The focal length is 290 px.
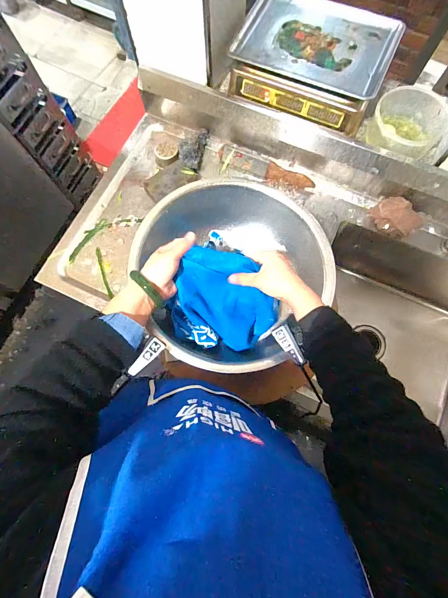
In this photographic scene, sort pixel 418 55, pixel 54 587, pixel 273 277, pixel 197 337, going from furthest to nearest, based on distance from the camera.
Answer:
1. pixel 418 55
2. pixel 197 337
3. pixel 273 277
4. pixel 54 587

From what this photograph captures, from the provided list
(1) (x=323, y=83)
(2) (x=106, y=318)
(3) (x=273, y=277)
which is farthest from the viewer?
(1) (x=323, y=83)

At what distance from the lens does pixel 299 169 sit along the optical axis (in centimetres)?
78.1

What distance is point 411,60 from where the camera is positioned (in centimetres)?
127.0

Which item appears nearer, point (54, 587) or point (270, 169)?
point (54, 587)

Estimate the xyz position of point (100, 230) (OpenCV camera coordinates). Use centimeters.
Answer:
(-31.7, -17.6, 75.2)

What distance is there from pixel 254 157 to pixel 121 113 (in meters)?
1.614

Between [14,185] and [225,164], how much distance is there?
884 millimetres

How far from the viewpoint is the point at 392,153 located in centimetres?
67.9

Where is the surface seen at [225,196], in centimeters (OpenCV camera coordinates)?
(0.3, -21.9, 62.8)

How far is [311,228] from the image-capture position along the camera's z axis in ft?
1.900

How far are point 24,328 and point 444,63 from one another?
2.630 m

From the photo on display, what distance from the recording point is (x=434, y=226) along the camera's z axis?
2.412 feet

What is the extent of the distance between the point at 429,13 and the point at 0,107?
5.460 feet

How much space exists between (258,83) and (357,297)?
661mm

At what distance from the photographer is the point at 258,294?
0.530 m

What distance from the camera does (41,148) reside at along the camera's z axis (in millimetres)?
1275

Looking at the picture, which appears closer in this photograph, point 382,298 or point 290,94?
point 290,94

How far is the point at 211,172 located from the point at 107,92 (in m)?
1.940

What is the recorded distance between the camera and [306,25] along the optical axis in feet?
2.218

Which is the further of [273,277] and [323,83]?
[323,83]

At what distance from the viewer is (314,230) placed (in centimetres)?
57.8

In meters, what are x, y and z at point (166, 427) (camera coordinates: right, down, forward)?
(-0.064, 0.144, 0.327)
